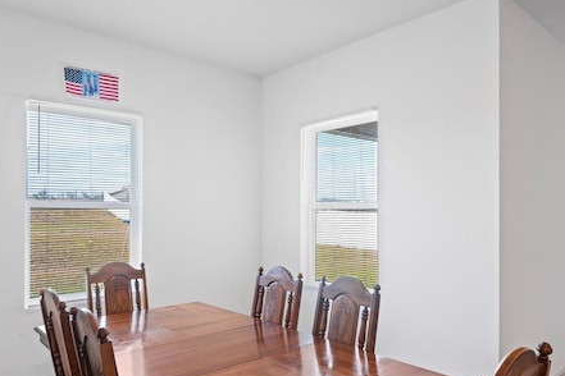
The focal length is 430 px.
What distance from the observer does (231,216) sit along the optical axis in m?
4.25

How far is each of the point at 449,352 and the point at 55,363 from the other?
7.92 feet

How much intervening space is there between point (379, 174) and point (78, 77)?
95.7 inches

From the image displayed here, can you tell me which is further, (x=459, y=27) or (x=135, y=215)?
(x=135, y=215)

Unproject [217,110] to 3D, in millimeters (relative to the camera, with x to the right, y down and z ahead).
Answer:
(-630, -738, 4200)

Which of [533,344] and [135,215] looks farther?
[135,215]

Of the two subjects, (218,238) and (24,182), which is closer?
(24,182)

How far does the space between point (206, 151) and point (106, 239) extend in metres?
1.22

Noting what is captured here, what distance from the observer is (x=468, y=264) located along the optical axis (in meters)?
2.82

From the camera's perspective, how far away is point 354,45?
3.67 meters

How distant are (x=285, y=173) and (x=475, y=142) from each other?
6.21ft

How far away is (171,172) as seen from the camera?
3805mm

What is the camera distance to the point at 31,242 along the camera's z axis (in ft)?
10.1

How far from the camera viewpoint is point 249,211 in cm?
441

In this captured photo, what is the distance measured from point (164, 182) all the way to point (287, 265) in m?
1.41

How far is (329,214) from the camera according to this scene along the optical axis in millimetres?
4017

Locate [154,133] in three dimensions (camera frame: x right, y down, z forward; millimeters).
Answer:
(-1097, -459, 3715)

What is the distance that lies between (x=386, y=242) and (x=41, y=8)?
2.97 metres

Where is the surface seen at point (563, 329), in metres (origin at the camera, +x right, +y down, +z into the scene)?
(2.32, 1.17, 3.51)

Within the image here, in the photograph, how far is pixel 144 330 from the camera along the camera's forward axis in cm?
217

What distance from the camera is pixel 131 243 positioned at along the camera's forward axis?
11.8ft
